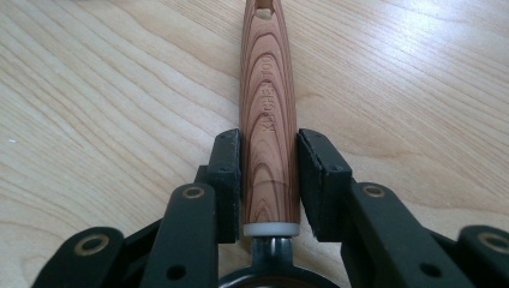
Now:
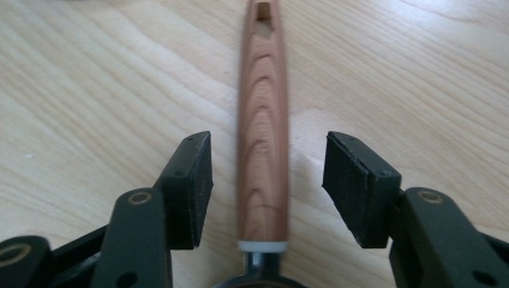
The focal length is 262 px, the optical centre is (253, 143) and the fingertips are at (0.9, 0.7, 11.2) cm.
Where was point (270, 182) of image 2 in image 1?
[278, 156]
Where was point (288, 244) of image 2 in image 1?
[298, 227]
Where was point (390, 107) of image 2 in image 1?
[392, 95]
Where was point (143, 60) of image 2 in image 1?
[142, 51]
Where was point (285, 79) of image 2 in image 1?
[289, 57]
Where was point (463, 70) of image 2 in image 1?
[460, 63]
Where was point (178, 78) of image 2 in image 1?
[177, 67]
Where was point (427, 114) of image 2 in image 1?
[430, 102]
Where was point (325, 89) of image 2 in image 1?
[326, 78]
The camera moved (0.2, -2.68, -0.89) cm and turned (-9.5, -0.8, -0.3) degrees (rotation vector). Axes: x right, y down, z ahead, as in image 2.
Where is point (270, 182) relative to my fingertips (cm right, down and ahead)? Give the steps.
Match in image 1: (278, 156)
Lens distortion: small
Without the rotation = (278, 156) rotated by (9.5, 0.8, 0.3) degrees = (282, 113)
Shift in y = 113 - 182 = -69 px
Pixels from centre = 113 - 143 = -30 px
Depth = (focal length * move down - pixels from centre * move ahead) / shift = (262 * (-2.68) - (-30) * (-0.89)) / (-69) = (-702.16 - 26.7) / (-69) = -728.86 / (-69) = 10.6 cm
Right of the camera = (x - centre x) * depth / focal length = (270 - 253) * 10.6 / 262 = 0.7 cm
Down from the camera = (y - centre y) * depth / focal length = (182 - 143) * 10.6 / 262 = 1.6 cm
Offset = (right, down, depth) - fingertips = (0.7, 1.6, 10.6) - (0.9, 0.7, 11.2) = (-0.2, 0.9, -0.6) cm
Between the fingers? yes
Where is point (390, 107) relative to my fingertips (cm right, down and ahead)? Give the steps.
Match in image 1: (392, 95)
Lens distortion: small
Without the rotation = (392, 95) rotated by (9.5, 0.8, 0.3) degrees = (404, 48)
Shift in y = 48 - 107 = -59 px
Pixels from centre = 48 - 143 = -95 px
Depth = (focal length * move down - pixels from centre * move ahead) / shift = (262 * (-2.68) - (-95) * (-0.89)) / (-59) = (-702.16 - 84.55) / (-59) = -786.71 / (-59) = 13.3 cm
Right of the camera = (x - centre x) * depth / focal length = (390 - 253) * 13.3 / 262 = 7.0 cm
Down from the camera = (y - centre y) * depth / focal length = (107 - 143) * 13.3 / 262 = -1.8 cm
Offset = (right, down, depth) - fingertips = (7.0, -1.8, 13.3) - (0.9, 0.7, 11.2) = (6.1, -2.5, 2.1) cm
Between the fingers? no
